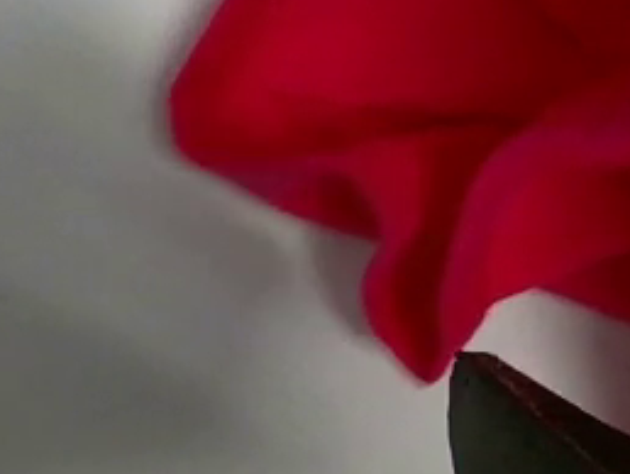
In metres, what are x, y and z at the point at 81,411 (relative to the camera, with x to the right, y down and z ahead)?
(-0.051, 0.038, 0.204)

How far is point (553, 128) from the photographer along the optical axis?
0.612 feet

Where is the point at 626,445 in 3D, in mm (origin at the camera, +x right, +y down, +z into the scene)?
(33, 22, 106)

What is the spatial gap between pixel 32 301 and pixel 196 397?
4.1 cm

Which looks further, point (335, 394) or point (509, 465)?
point (335, 394)

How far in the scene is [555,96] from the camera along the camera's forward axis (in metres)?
0.20

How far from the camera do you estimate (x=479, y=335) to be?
21.6 cm

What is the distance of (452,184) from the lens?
7.46 inches

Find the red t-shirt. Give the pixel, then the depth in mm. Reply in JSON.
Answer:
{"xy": [621, 84], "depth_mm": 189}

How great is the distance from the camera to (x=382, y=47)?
189mm

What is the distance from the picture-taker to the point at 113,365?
20.2 cm

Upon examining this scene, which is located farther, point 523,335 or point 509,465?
point 523,335

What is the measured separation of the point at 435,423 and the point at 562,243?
51mm

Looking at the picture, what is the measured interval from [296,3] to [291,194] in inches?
1.44

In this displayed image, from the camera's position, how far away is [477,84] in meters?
0.19

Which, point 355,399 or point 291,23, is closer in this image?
point 291,23

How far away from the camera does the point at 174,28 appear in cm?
18.4

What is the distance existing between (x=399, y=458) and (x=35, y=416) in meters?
0.08
